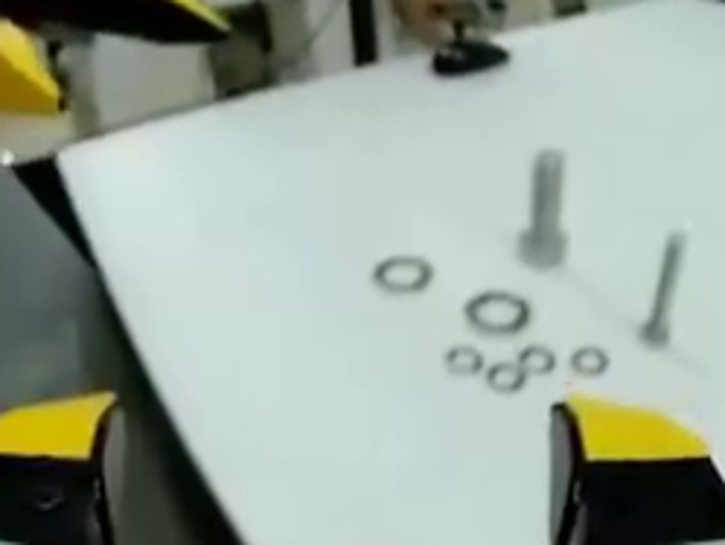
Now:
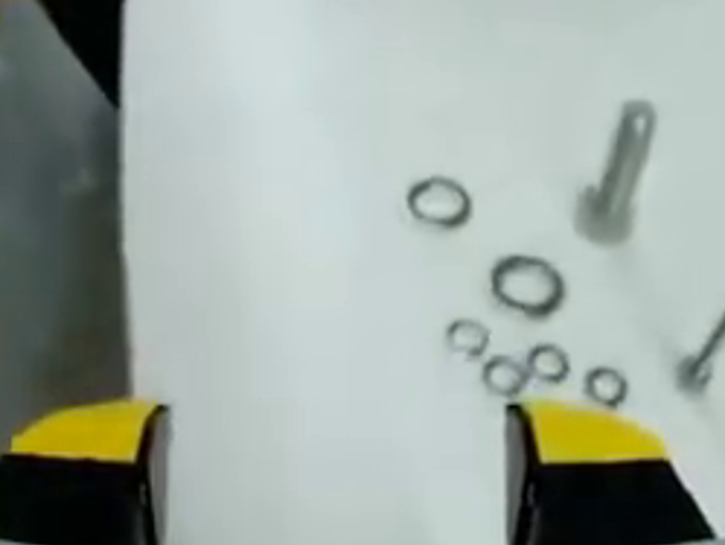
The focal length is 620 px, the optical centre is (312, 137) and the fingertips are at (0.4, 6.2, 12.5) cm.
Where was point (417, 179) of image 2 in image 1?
[379, 262]
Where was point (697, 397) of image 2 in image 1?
[665, 349]
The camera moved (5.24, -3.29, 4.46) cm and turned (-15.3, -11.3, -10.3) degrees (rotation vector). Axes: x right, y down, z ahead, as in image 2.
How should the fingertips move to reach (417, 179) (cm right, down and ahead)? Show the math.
In image 1: (379, 262)
Lens distortion: small
Without the rotation = (379, 262) rotated by (15.3, 11.3, 10.3) degrees = (495, 118)
Shift in x = 495 - 417 = 78 px
Pixels from centre = 495 - 312 = 183 px
Depth = (focal length × move right - pixels from centre × move ahead) / shift = (620 × 5.24 - 183 × 4.46) / 78 = (3248.8 - 816.18) / 78 = 2432.62 / 78 = 31.2 cm
Right of the camera = (x - centre x) × depth / focal length = (417 - 312) × 31.2 / 620 = 5.3 cm
Down from the camera = (y - centre y) × depth / focal length = (179 - 137) × 31.2 / 620 = 2.1 cm
Offset = (right, down, depth) - fingertips = (5.3, 2.1, 31.2) - (0.4, 6.2, 12.5) = (4.9, -4.1, 18.7) cm
Between the fingers? no
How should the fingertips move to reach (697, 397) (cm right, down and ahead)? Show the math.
In image 1: (665, 349)
Lens distortion: large, but it mostly cancels out here
Without the rotation = (665, 349) rotated by (15.3, 11.3, 10.3) degrees = (781, 266)
Shift in y = 266 - 397 = -131 px
Pixels from centre = 266 - 137 = 129 px
Depth = (focal length × move down - pixels from centre × move ahead) / shift = (620 × (-3.29) - 129 × 4.46) / (-131) = (-2039.8 - 575.34) / (-131) = -2615.14 / (-131) = 20.0 cm
Right of the camera ≈ 15.6 cm
Down from the camera ≈ 10.6 cm
Offset = (right, down, depth) - fingertips = (15.6, 10.6, 20.0) - (0.4, 6.2, 12.5) = (15.2, 4.4, 7.5) cm
Between the fingers? no
